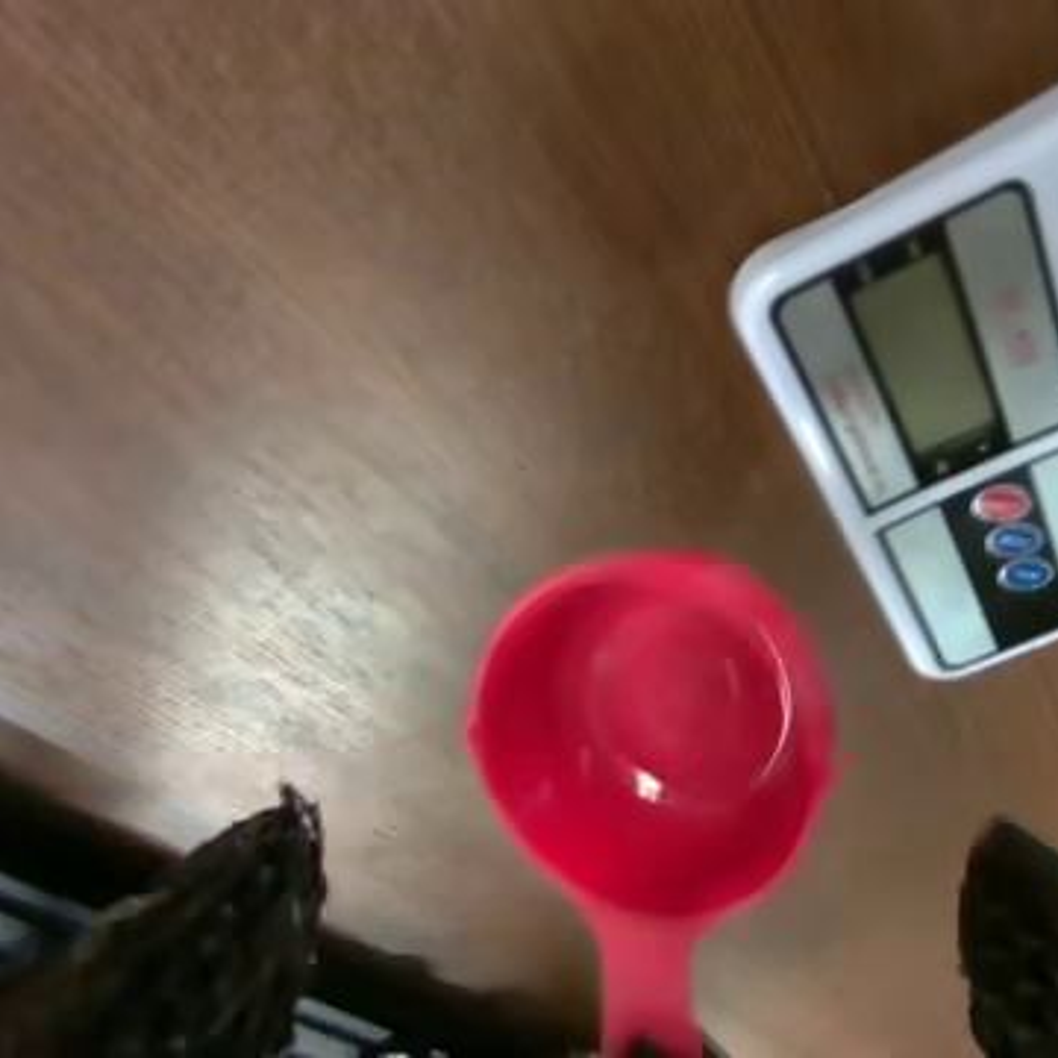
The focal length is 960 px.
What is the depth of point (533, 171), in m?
0.185
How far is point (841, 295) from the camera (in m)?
0.197
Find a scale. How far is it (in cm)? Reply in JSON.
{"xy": [1003, 324], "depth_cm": 20.7}
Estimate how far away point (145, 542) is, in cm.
21.4
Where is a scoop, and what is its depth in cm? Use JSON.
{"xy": [650, 706], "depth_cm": 15.9}
